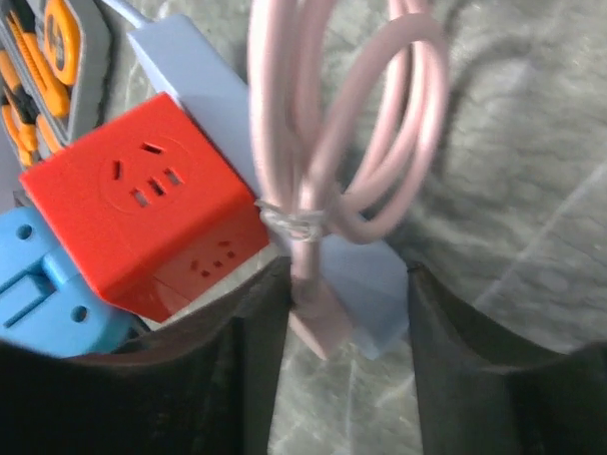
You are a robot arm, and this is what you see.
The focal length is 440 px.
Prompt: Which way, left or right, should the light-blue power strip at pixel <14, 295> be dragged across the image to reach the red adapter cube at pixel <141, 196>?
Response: right

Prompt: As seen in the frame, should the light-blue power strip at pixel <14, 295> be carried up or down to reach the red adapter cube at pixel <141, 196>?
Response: up

